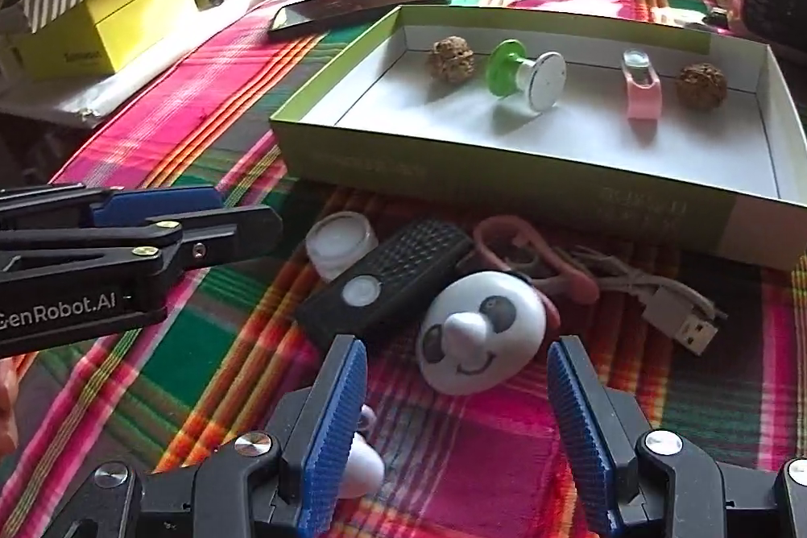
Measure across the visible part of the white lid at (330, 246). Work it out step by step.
True span ≈ 2.8 cm
Opposite edges: (310, 261), (367, 219)
Span in the image = √((367 - 310)² + (261 - 219)²) = 71 px
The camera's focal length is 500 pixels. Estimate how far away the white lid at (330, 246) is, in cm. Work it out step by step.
Depth = focal length · true span / span in the image = 500 · 2.8 / 71 = 19.7 cm
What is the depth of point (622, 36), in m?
0.271
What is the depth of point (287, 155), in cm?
23.2
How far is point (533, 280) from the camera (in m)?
0.171
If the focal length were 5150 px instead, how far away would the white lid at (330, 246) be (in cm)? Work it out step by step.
Depth = focal length · true span / span in the image = 5150 · 2.8 / 71 = 203.1 cm
